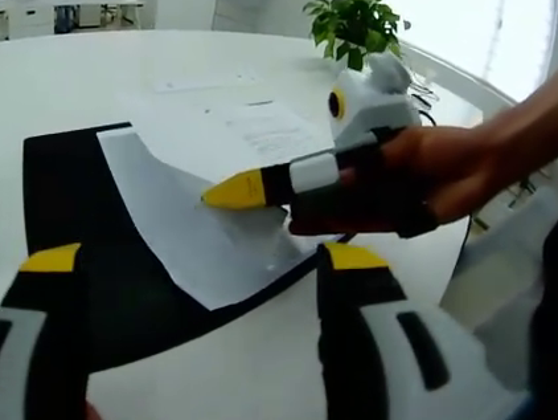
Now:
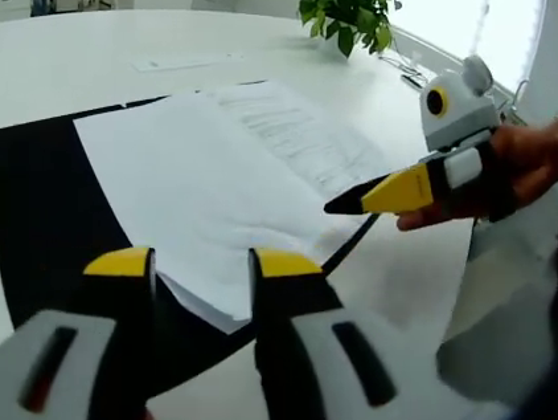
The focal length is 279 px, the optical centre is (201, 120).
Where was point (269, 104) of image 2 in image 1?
[272, 123]
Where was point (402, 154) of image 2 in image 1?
hidden
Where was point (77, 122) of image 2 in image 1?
[100, 134]
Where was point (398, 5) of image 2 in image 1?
[407, 25]
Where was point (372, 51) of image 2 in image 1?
hidden
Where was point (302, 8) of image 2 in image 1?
[314, 30]
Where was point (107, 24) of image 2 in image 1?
[128, 44]
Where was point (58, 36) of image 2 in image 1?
[82, 55]
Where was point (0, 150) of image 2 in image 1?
[31, 155]
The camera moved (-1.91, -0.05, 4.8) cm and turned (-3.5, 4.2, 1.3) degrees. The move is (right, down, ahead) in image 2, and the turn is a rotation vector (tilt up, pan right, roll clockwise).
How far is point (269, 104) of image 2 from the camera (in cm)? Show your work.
Same point in image 1: (272, 123)
Lens distortion: small
With the camera's turn undone = (272, 123) rotated by (3.5, -4.2, -1.3) degrees = (251, 105)
Disparity in x = 251 - 269 = -18 px
Pixels from centre = 251 - 201 = 50 px
Depth = (focal length * move right - pixels from centre * move ahead) / disparity = (279 * (-1.91) - 50 * 4.8) / (-18) = (-532.89 - 240) / (-18) = -772.89 / (-18) = 42.9 cm
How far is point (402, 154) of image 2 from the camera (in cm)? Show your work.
Same point in image 1: hidden, so can't triangulate
Estimated depth: about 38.5 cm
